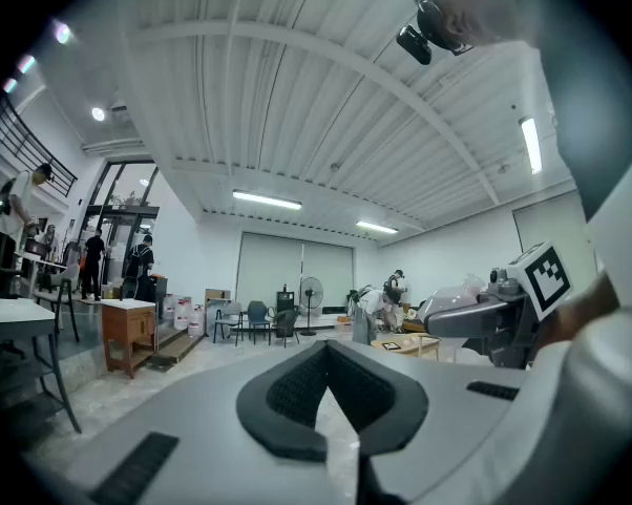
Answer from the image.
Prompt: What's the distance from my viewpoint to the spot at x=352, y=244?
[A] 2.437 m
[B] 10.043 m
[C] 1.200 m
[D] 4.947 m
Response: D

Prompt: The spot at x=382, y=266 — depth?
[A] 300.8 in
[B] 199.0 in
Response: B

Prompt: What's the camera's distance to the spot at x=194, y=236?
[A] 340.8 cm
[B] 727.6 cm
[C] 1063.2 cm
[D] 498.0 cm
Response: A

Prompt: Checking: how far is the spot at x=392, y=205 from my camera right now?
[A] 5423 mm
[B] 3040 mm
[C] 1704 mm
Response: B

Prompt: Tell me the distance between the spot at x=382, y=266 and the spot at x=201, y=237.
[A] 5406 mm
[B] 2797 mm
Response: A

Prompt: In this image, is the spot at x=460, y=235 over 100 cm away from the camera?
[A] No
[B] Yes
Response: B

